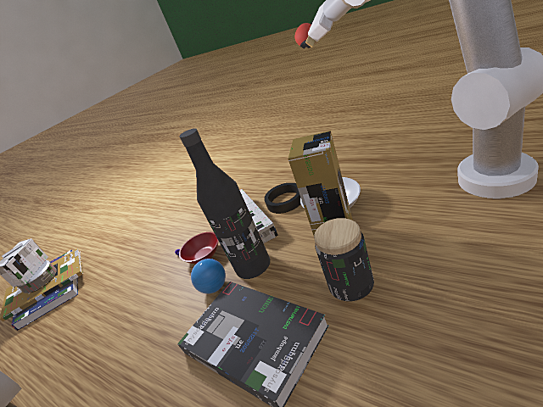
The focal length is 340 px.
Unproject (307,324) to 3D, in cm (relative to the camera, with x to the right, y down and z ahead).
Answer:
(5.4, 18.1, 50.7)

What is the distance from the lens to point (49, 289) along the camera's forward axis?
81.3 centimetres

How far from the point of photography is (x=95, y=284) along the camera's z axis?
2.701ft

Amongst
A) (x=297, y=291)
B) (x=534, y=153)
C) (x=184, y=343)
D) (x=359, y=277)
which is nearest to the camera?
(x=359, y=277)

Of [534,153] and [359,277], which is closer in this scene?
[359,277]

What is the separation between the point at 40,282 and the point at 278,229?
592mm

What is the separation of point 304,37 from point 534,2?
1340 mm

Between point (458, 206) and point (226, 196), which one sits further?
point (458, 206)

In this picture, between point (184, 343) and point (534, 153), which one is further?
point (534, 153)

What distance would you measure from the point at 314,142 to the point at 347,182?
0.246 metres

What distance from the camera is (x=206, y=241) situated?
799mm

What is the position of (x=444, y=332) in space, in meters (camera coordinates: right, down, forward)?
(0.234, 0.175, 0.459)

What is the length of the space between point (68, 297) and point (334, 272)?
65.8 centimetres

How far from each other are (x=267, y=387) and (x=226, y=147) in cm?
97.1

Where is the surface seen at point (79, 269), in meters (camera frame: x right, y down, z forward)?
(-0.478, 0.164, 0.844)

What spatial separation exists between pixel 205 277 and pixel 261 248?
11.8cm

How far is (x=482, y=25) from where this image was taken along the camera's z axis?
1.682ft

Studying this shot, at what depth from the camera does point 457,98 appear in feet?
1.924

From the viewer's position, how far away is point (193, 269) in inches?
25.40

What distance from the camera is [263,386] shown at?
451 millimetres

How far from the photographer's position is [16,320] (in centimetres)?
76.8

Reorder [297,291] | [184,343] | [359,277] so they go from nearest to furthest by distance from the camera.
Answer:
1. [359,277]
2. [184,343]
3. [297,291]

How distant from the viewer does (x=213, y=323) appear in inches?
22.31
